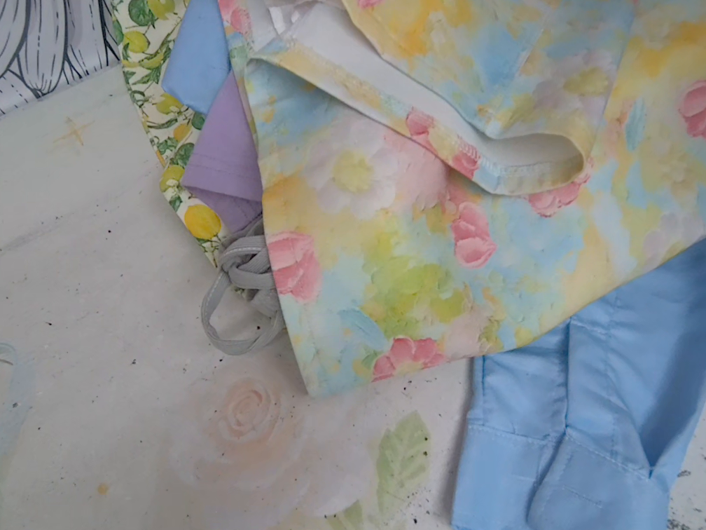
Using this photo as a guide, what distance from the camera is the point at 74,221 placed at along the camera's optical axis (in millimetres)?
343

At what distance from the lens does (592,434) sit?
0.809 feet

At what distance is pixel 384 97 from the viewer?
0.262 metres

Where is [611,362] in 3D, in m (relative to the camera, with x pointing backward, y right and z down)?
(-0.276, 0.151, 0.054)

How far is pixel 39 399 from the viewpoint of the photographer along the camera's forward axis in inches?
10.93

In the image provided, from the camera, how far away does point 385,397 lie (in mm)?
272

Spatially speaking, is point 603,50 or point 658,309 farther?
point 658,309

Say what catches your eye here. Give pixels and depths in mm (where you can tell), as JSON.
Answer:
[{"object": "light blue shirt", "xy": [598, 425], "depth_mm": 249}, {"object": "lilac cloth", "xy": [223, 148], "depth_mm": 290}, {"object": "grey cord", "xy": [234, 301]}, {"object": "pastel yellow floral cloth", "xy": [489, 118], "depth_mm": 271}]

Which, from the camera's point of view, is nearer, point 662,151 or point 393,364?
point 393,364

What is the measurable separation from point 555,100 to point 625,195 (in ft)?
0.212

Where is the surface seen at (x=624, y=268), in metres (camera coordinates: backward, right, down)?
(-0.264, 0.150, 0.003)

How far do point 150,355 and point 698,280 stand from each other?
13.47 inches

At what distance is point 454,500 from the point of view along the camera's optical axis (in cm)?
23.6

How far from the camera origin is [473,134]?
10.58 inches

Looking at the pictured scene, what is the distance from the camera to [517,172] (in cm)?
26.5

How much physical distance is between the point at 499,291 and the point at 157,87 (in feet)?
1.036

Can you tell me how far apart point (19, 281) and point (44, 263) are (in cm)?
1.9

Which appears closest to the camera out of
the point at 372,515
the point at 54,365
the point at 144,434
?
the point at 372,515
